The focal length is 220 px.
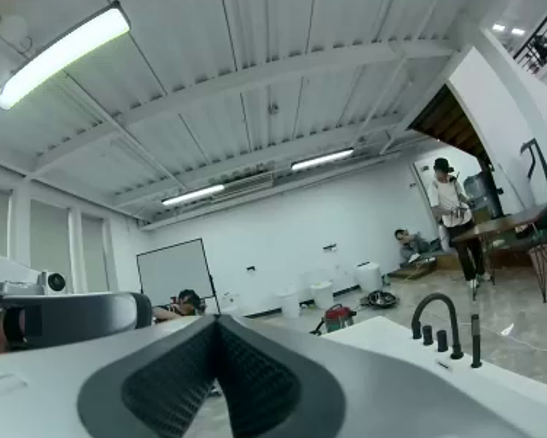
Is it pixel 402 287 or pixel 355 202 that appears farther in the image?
pixel 355 202

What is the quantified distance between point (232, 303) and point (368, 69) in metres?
4.801

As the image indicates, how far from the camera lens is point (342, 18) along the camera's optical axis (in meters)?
1.645

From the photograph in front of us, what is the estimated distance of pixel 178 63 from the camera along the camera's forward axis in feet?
5.164

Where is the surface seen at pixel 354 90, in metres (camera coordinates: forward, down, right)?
(2.900, -1.801, 1.226)

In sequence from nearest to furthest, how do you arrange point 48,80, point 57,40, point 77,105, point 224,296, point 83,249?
point 57,40 < point 48,80 < point 77,105 < point 83,249 < point 224,296

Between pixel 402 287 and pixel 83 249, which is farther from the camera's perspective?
pixel 402 287

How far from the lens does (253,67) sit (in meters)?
1.943

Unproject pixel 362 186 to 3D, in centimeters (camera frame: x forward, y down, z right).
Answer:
(539.6, -76.4, 221.9)

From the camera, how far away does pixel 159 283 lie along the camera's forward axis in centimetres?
325.0

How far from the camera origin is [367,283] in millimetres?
4416

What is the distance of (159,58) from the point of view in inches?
56.76

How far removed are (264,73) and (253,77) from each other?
115mm

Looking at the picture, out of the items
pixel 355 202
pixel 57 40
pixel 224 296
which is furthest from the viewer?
pixel 355 202

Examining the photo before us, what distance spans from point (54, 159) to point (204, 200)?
3279mm

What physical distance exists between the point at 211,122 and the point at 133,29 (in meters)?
1.549

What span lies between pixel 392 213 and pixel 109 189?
6.206 metres

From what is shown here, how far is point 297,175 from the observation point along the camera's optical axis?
16.784 feet

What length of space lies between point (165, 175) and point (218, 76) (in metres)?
2.169

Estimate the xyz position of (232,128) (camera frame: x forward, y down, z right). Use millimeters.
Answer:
(2904, -1272, -551)

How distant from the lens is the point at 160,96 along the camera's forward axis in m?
1.856

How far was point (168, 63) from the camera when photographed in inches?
60.09

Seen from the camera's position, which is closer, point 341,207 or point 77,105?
point 77,105
